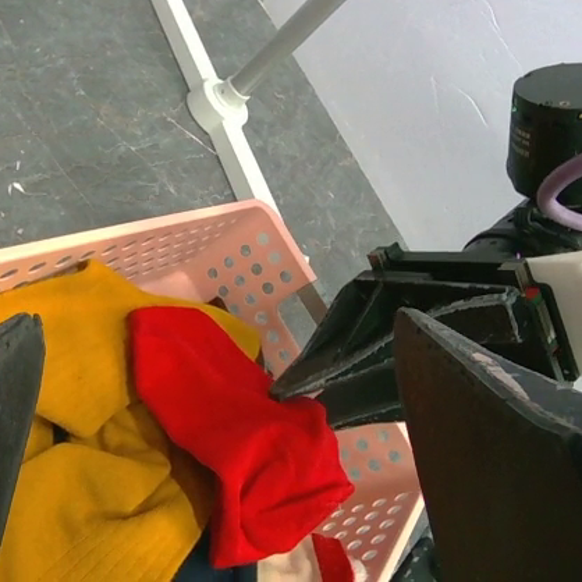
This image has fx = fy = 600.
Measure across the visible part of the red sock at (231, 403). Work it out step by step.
Actual span ≈ 12.3 cm
Edge pixels: (190, 309), (293, 545)
Span in the image = sqrt((293 - 190)^2 + (545 - 309)^2) = 257 px
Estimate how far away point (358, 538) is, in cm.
33.6
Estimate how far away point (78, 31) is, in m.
0.51
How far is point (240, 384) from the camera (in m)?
0.29
